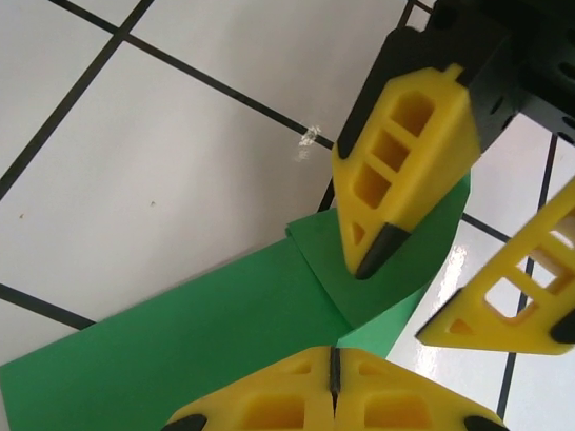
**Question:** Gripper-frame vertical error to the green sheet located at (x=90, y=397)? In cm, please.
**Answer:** 3.2 centimetres down

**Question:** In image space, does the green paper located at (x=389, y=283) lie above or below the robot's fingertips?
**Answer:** above

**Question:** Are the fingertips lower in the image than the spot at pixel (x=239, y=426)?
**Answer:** no

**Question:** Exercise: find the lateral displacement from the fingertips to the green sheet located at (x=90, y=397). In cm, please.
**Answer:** 7.5 centimetres to the left

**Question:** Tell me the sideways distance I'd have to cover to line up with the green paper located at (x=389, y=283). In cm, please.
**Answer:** 1.9 centimetres to the right

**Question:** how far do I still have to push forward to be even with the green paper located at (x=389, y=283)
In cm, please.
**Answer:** 5.3 centimetres

